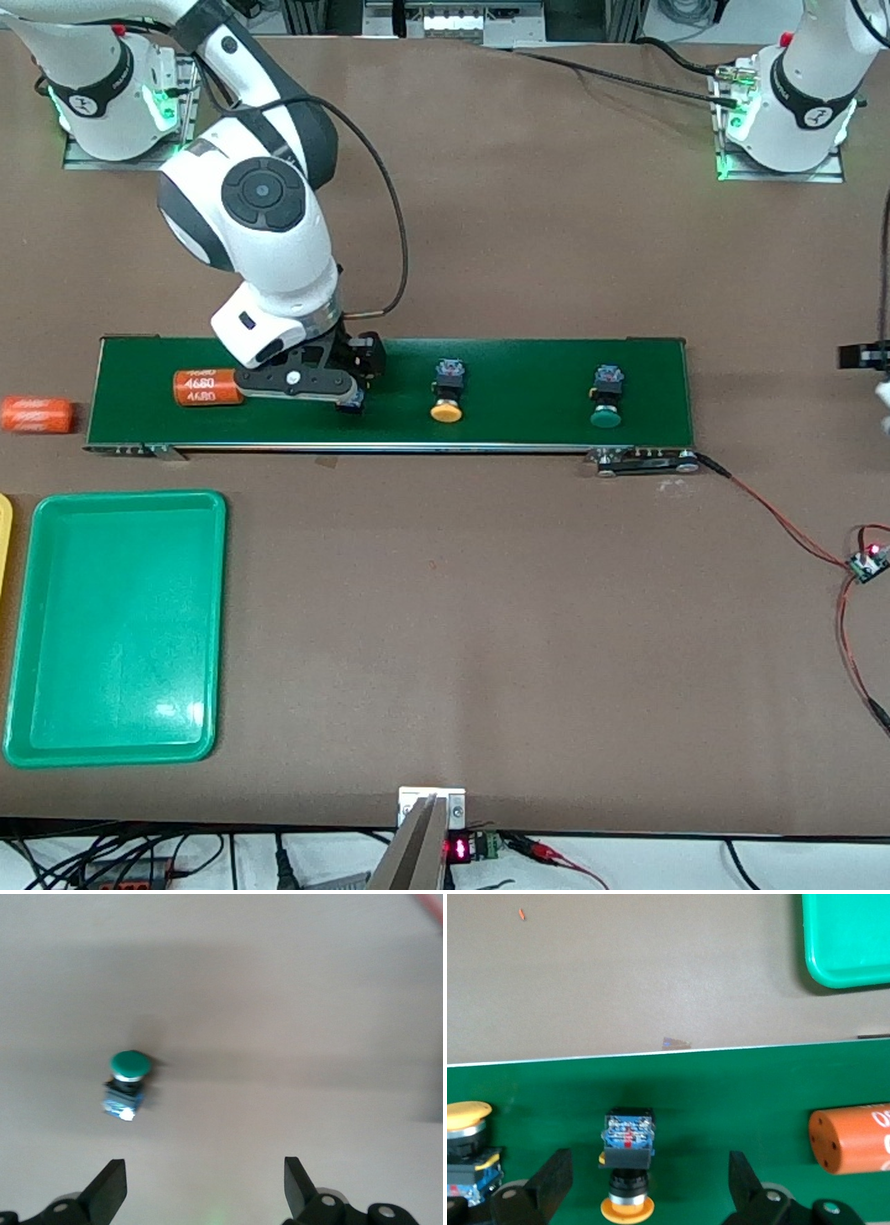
Compute the depth of the yellow button at pixel x=626, y=1170 in camera coordinates. Answer in a sentence.
The depth of the yellow button at pixel x=626, y=1170 is 187 mm.
Compute the depth of the spot at pixel x=804, y=1139 in camera coordinates. Answer in a sentence.
The depth of the spot at pixel x=804, y=1139 is 208 mm.
Compute the depth of the spot at pixel x=574, y=1202 in camera coordinates. Answer in a sentence.
The depth of the spot at pixel x=574, y=1202 is 212 mm.
Compute the depth of the spot at pixel x=871, y=912 in camera coordinates. Answer in a sentence.
The depth of the spot at pixel x=871, y=912 is 265 mm.
Compute the depth of the spot at pixel x=768, y=1192 in camera coordinates. Answer in a sentence.
The depth of the spot at pixel x=768, y=1192 is 106 mm.
Compute the depth of the spot at pixel x=677, y=1018 in camera coordinates. Answer in a sentence.
The depth of the spot at pixel x=677, y=1018 is 276 mm.
How far is the spot at pixel x=528, y=958 from where the picture was taken? Answer in a sentence.
The z-distance from the camera to the spot at pixel x=528, y=958 is 273 mm.
